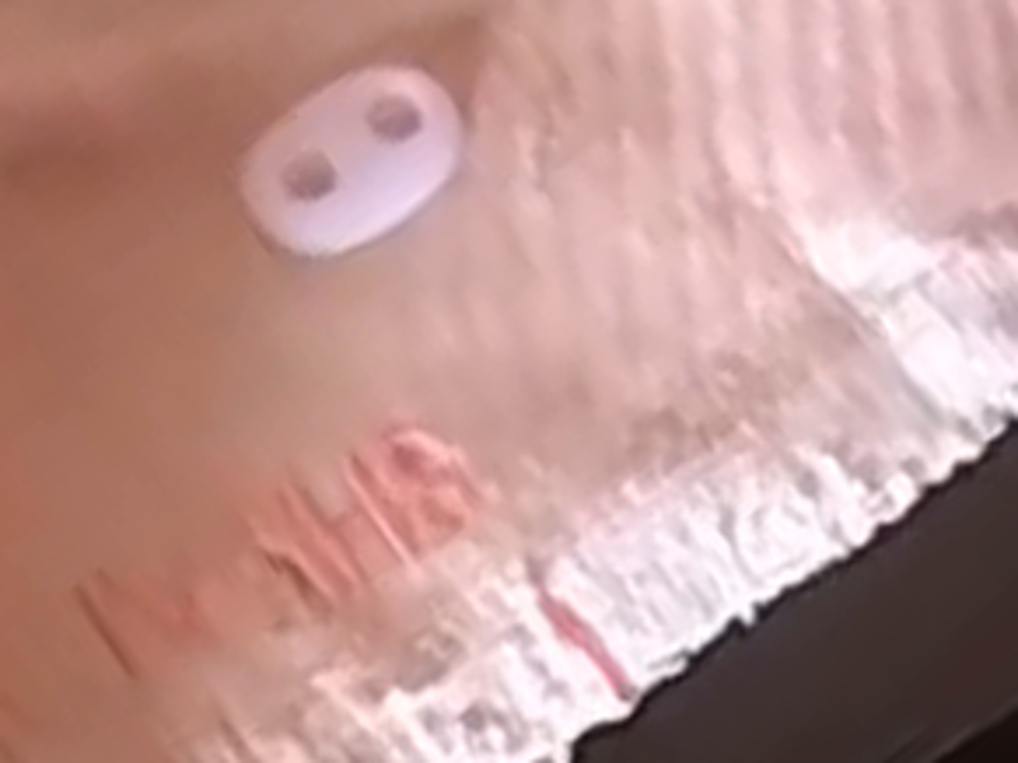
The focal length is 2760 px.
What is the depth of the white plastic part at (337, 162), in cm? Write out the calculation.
Edge pixels: (252, 222), (454, 100)
Actual size ≈ 2.3 cm
Size in the image = √((454 − 252)² + (222 − 100)²) = 236 px
Distance from the camera = focal length × actual size ÷ size in the image = 2760 × 2.3 ÷ 236 = 26.9 cm
